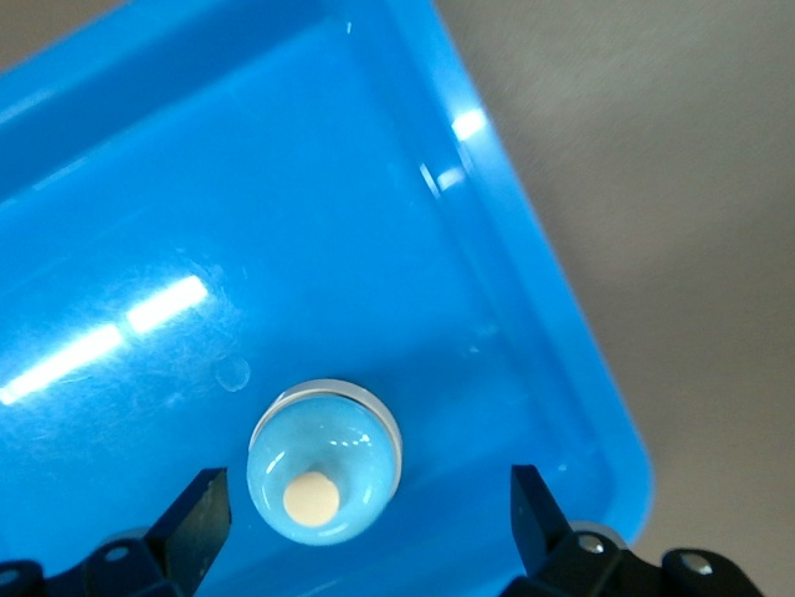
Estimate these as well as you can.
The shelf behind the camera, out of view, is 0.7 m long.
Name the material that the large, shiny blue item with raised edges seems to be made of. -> Plastic
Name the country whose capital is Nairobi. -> Nairobi is the capital of Kenya.
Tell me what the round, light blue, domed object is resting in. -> A blue tray
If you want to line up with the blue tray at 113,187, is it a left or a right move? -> Left
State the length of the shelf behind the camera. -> 0.7 m
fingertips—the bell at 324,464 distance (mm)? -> 23 mm
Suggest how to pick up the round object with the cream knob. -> Grip its sides gently, avoiding the knob
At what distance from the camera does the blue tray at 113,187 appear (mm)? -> 200 mm
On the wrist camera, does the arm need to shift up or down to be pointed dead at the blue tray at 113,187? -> Up
